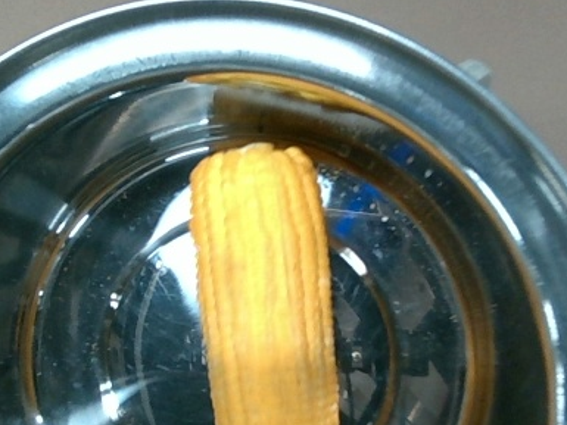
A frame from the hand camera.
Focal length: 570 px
Question: Point to the corn, then give the depth in millimeters. If it isn't there, say skip.
Answer: (267, 343), 179 millimeters

